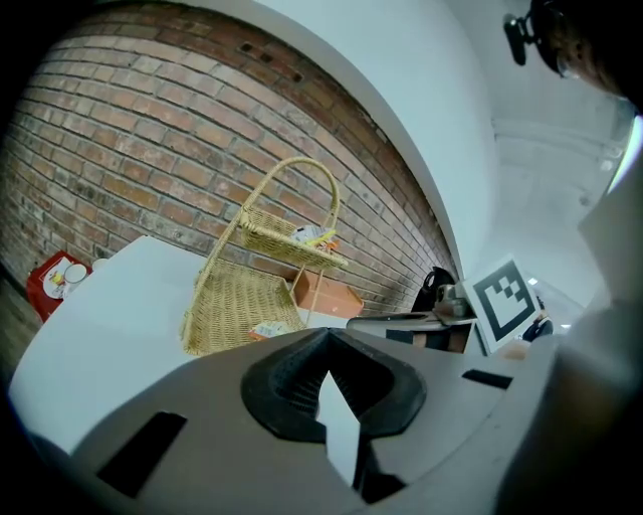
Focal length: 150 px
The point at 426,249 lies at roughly 99.0 cm from the camera.
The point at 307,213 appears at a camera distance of 50.2 cm.
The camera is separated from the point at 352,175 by 51.4 cm.
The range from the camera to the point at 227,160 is 33.2 cm.
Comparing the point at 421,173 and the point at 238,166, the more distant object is the point at 421,173.
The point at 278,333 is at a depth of 22.4 cm.
